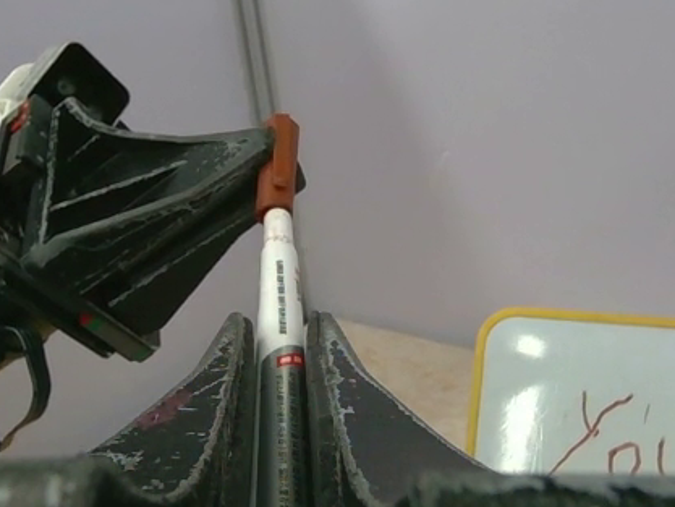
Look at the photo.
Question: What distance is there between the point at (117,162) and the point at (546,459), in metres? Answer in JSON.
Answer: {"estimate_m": 0.313}

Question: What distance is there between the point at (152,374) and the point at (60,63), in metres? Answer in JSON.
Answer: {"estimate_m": 0.628}

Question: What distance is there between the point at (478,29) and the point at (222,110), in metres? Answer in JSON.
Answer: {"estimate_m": 0.347}

